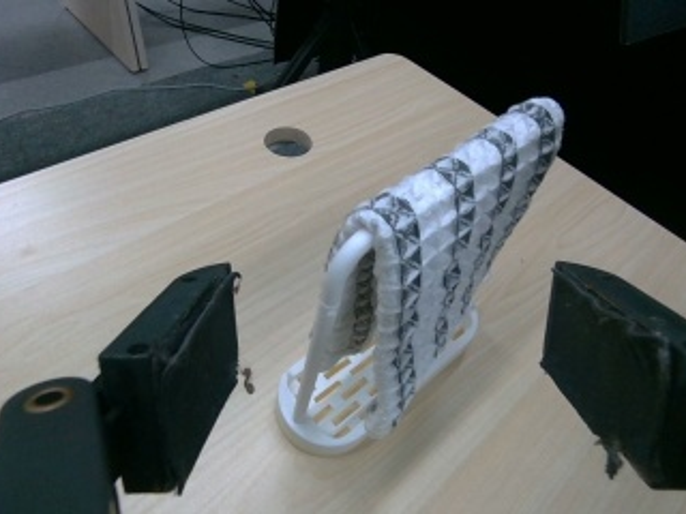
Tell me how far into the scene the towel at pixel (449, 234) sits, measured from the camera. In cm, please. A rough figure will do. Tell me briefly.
I'd say 18 cm.

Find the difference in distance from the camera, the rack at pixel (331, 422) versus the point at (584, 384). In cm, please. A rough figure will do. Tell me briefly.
Just about 21 cm.

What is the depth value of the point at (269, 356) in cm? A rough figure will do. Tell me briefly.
I'd estimate 33 cm.

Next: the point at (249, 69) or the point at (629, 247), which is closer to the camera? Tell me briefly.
The point at (629, 247) sits closer.

